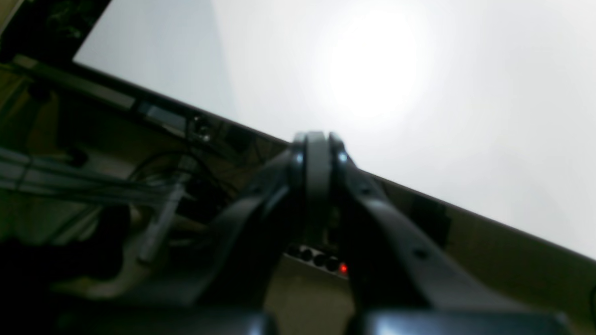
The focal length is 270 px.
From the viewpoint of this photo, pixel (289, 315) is 35.4 in away.
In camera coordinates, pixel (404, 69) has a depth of 8.9 in.
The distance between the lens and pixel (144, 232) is 38.0 in.
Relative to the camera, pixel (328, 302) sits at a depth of 35.2 in.
